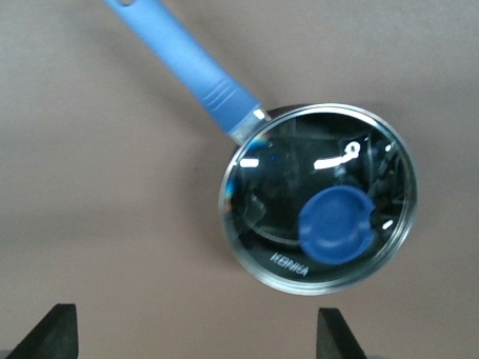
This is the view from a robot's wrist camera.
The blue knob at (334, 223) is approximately 5.4cm in width.
